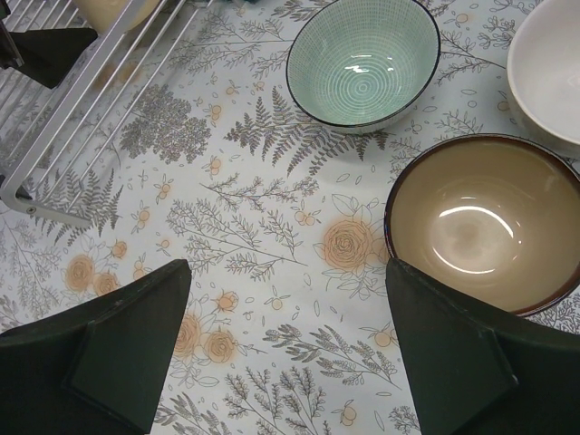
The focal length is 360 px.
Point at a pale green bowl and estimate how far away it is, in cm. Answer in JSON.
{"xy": [363, 59], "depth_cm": 30.0}
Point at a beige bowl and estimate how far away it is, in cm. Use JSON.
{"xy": [482, 213], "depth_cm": 25.0}
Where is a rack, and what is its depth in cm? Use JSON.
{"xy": [51, 129], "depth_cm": 31.2}
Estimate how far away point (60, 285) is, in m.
0.385
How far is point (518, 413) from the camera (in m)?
0.064
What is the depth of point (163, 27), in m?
0.389
